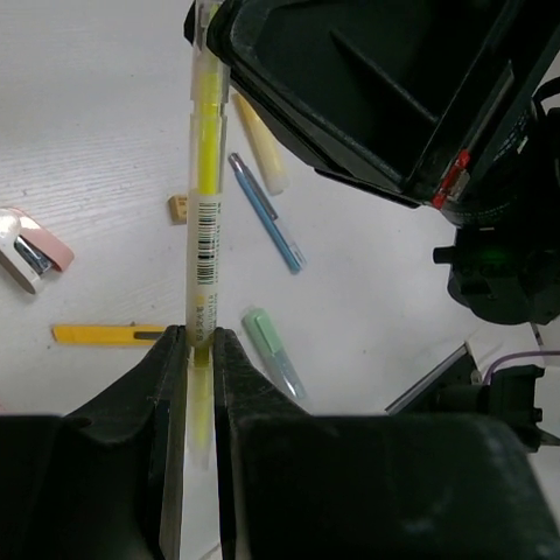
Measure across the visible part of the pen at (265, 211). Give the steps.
True size ≈ 14.1 cm
Endpoints: (232, 154), (300, 269)
Size in the image = sqrt((300 - 232)^2 + (269 - 154)^2) = 134 px
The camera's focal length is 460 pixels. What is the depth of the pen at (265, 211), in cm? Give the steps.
Distance = focal length * true size / size in the image = 460 * 14.1 / 134 = 48.4 cm
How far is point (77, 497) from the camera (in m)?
0.044
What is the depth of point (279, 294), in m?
0.481
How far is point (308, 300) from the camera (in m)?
0.502
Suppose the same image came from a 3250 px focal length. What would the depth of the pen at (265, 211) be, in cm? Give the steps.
Distance = focal length * true size / size in the image = 3250 * 14.1 / 134 = 342.0 cm
